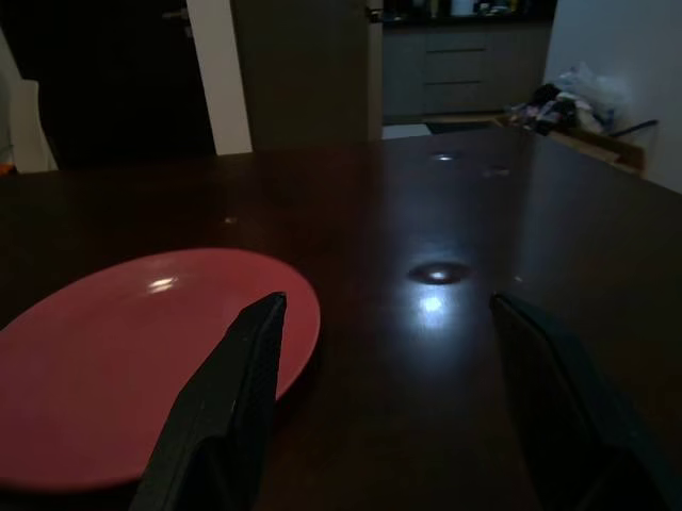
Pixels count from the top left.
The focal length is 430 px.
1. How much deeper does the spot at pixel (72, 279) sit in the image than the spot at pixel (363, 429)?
0.151 m.
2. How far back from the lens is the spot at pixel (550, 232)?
0.409 m.
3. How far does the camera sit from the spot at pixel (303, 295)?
0.299 m.
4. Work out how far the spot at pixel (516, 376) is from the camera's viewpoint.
0.090 m.
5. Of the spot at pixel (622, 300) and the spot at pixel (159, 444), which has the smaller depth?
The spot at pixel (159, 444).
